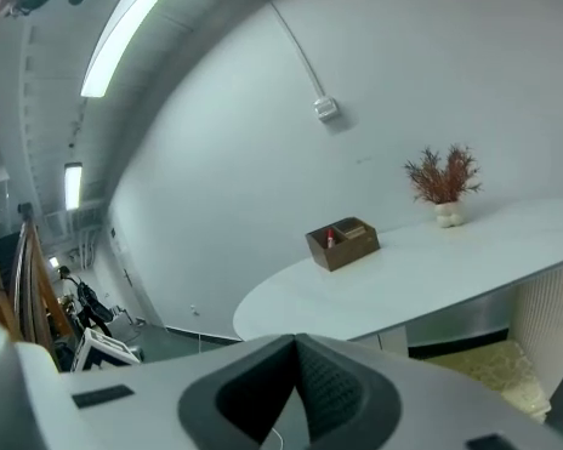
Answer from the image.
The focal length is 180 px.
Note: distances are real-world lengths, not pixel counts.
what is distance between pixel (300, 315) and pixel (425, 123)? 0.817 m
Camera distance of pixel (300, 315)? 0.360 m
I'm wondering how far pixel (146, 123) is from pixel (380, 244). 2.124 m
